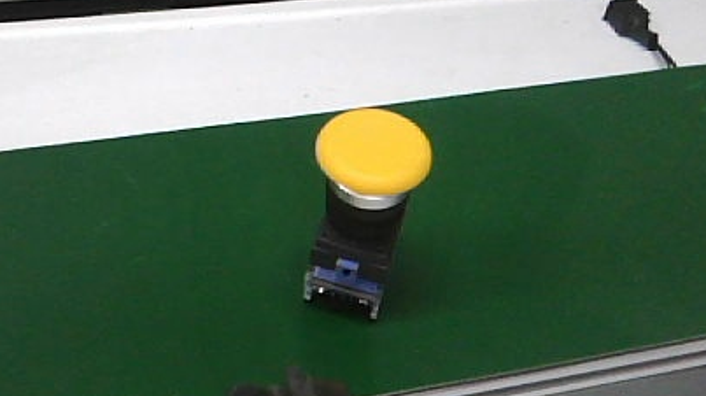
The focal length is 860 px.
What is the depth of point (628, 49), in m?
0.550
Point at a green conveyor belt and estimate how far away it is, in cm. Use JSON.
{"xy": [0, 309], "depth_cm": 32.2}
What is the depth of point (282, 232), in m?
0.351
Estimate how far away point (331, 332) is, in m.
0.321
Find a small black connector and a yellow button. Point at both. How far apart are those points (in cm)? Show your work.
Small black connector: pixel (626, 14), depth ~ 55.2 cm
Yellow button: pixel (374, 151), depth ~ 27.1 cm
Offset across the image ~ 22.4 cm
Depth offset = 55.2 - 27.1 = 28.1 cm
Straight-line distance = sqrt(offset across the image**2 + depth offset**2) = sqrt(22.4**2 + 28.1**2) = 35.9 cm
